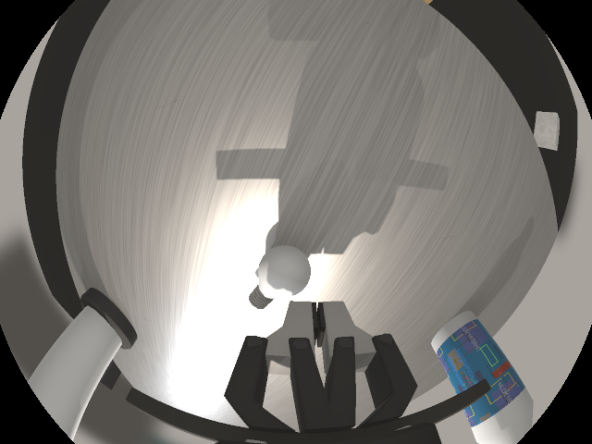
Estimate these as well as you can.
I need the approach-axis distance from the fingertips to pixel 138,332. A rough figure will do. I'd say 3 centimetres.
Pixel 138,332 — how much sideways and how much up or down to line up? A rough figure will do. Shift it 20 centimetres left and 11 centimetres down.
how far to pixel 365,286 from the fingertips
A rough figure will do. About 5 centimetres from pixel 365,286.
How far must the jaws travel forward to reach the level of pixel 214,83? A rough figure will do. 3 centimetres in the pointing direction.
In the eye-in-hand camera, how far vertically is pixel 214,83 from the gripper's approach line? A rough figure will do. Just 11 centimetres up.
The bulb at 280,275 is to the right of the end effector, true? no
